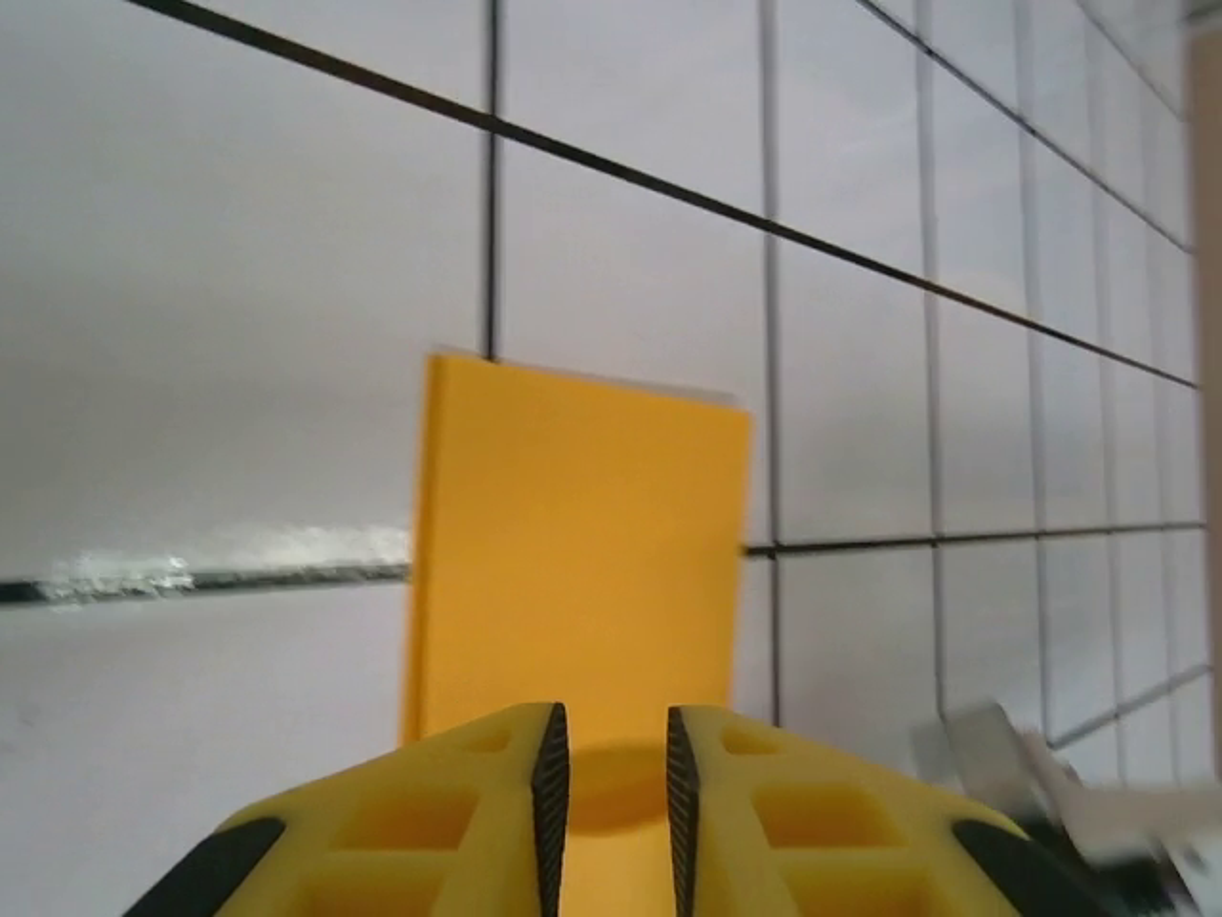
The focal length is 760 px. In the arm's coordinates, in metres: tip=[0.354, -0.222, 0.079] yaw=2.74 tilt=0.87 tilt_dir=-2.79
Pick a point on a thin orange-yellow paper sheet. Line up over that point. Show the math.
Thin orange-yellow paper sheet: pixel (583, 501)
Where the gripper would land: (375, 661)
Error right in the picture ≈ 0.051 m
Error up in the picture ≈ 0.034 m
Picture right, in the arm's axes = (cos(yaw), sin(yaw)) = (cos(2.74), sin(2.74)) = (-0.920, 0.391)
Picture up, in the arm's axes = (-sin(yaw), cos(yaw)) = (-0.391, -0.920)
Move = error right × picture right + error up × picture up = 0.051 × (-0.920, 0.391) + 0.034 × (-0.391, -0.920) = (-0.060, -0.011) m
Target = tip + move = (0.354, -0.222) + (-0.060, -0.011) = (0.294, -0.233) m
Distance to move = √((-0.060)² + (-0.011)²) = 0.061 m
Lined up already (within 0.02 m)? 0.061 ≥ 0.02, so no
